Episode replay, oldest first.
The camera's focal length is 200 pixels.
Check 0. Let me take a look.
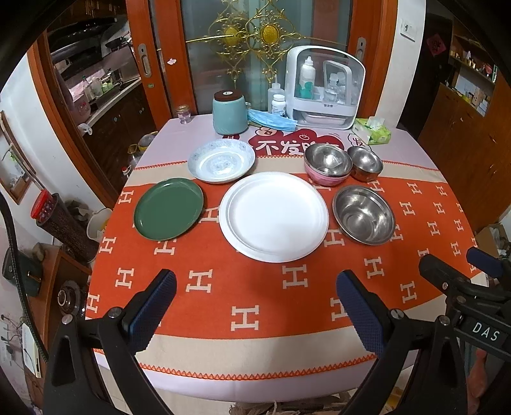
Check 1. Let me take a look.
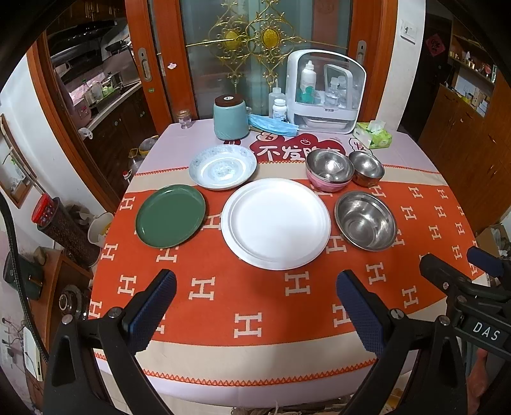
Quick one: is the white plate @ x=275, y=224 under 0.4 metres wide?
yes
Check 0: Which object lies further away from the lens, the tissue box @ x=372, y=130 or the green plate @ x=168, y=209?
tissue box
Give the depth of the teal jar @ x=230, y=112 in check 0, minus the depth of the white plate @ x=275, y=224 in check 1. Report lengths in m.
0.120
